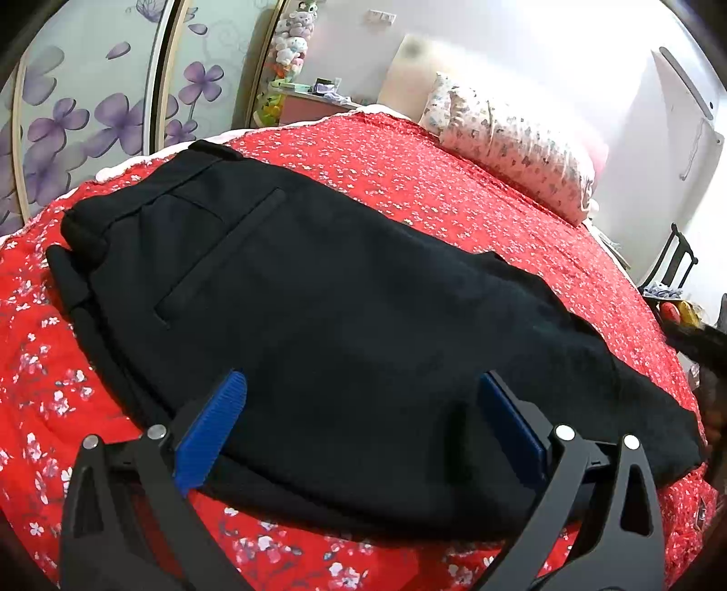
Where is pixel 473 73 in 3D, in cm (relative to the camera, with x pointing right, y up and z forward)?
(64.1, 129.0, 112.8)

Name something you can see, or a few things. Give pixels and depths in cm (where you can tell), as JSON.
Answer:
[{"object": "dark chair", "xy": [677, 263]}, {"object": "floral pillow", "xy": [513, 150], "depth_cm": 81.7}, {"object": "red floral bedspread", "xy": [455, 191]}]

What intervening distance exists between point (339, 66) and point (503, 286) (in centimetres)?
186.0

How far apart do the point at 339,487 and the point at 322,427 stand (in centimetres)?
2.5

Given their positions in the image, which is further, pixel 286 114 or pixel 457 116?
pixel 286 114

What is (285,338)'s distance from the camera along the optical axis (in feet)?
0.381

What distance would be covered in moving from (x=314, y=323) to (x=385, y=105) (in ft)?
5.548

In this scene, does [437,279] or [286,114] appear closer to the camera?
[437,279]

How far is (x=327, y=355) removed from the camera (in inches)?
4.63

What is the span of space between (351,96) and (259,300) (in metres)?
1.838

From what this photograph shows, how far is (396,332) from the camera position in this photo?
0.141 m

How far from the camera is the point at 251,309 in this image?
4.69 inches

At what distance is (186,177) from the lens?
0.157 metres

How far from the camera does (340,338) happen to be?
12.6 centimetres

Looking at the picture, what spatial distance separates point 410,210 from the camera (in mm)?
347

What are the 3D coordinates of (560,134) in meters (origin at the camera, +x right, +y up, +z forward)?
(0.802, 0.659, 0.772)

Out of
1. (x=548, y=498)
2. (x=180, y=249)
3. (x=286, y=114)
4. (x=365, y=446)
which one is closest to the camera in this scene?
(x=548, y=498)

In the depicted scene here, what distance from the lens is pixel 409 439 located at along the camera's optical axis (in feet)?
0.335
